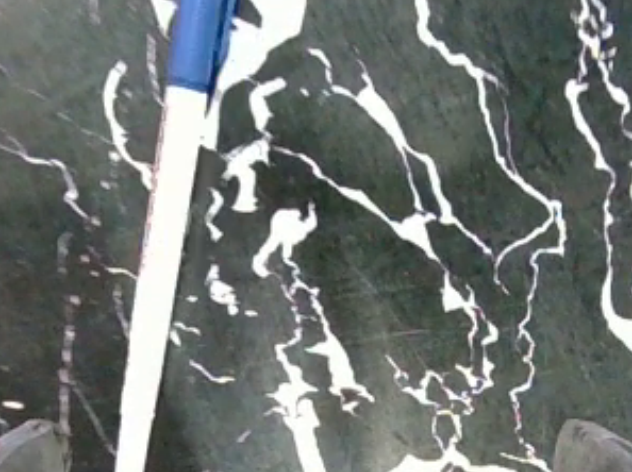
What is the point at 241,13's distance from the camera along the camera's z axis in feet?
0.743

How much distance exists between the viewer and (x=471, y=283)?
219mm

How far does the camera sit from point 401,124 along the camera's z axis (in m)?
0.219

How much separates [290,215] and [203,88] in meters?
0.041

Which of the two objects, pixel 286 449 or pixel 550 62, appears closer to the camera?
pixel 550 62

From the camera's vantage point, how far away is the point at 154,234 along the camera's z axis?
0.772 feet

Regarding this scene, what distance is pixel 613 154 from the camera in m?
0.208

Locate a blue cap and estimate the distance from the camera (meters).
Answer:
[203,3], 0.222 meters

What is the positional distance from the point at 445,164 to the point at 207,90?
0.067 metres

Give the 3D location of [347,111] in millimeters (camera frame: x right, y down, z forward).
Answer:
(8, -32, 222)

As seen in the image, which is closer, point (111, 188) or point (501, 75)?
point (501, 75)

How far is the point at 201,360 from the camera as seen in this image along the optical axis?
9.37 inches

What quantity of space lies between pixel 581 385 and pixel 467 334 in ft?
0.107

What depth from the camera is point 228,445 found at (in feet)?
0.783

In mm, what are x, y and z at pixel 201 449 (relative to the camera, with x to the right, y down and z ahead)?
(-34, 63, 241)

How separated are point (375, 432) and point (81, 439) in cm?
9.1

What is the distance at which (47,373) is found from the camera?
250 mm
